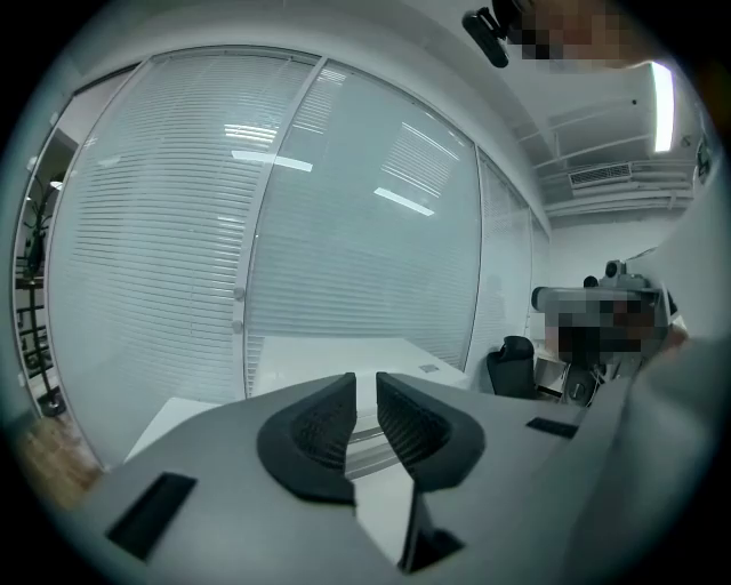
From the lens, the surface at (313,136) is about 19.1in away.
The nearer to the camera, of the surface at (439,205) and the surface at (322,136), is the surface at (322,136).
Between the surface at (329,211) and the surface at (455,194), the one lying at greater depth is the surface at (455,194).
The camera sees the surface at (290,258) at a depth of 19.5in.
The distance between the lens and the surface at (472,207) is 33.3in.
